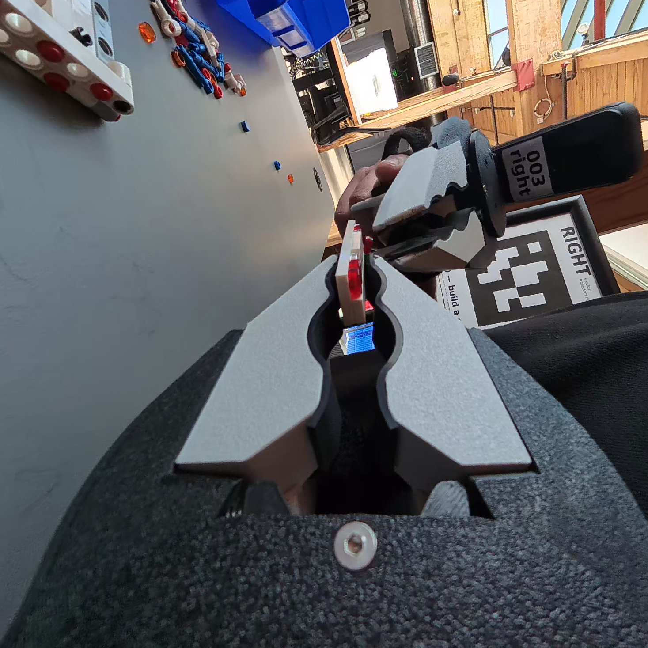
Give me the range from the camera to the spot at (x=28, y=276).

100 mm, roughly.

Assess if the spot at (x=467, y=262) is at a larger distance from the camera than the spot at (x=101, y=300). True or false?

true

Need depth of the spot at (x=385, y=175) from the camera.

Roughly 215 mm from the viewpoint.

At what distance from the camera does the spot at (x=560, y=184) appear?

Looks like 212 mm.

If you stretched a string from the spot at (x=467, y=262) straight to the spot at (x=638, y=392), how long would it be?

They're about 138 mm apart.

